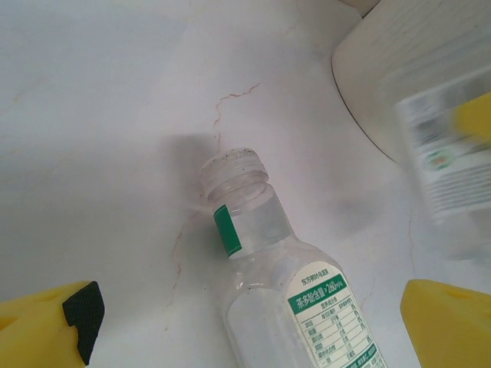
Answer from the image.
Measured along the camera's axes, the move that sends the bottle at x=292, y=314 to where the white label at x=336, y=336 is comes to 2 cm to the right, 1 cm down and 0 cm back.
From the green-printed label at x=326, y=289, the jaws are off to the left as seen in the photo.
